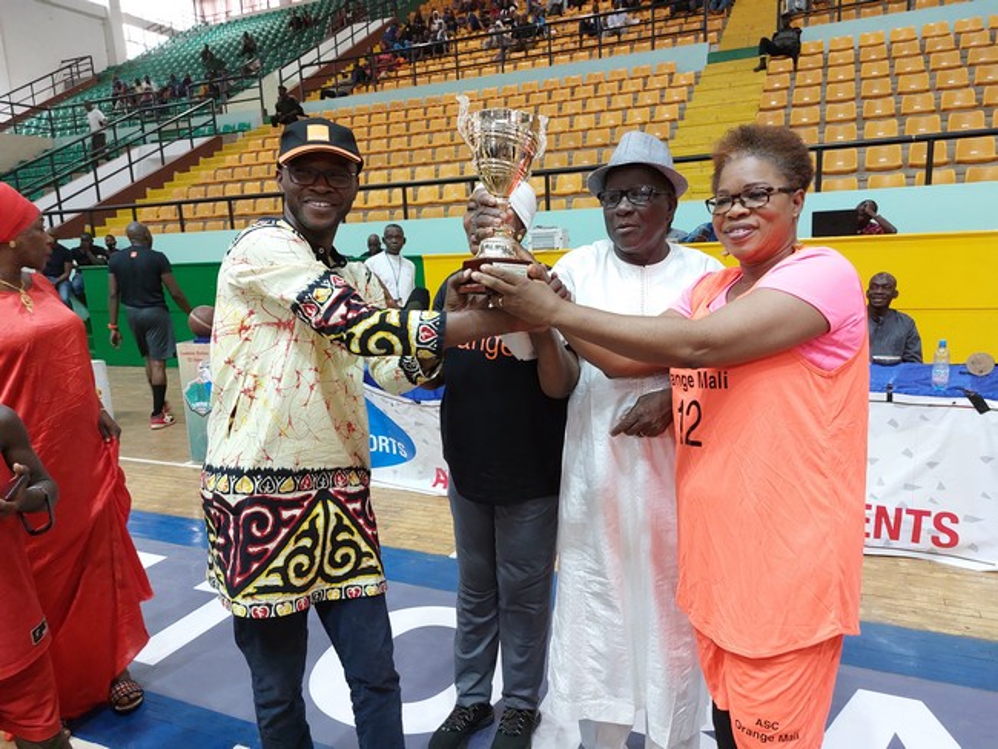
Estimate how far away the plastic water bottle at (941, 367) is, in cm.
365.7
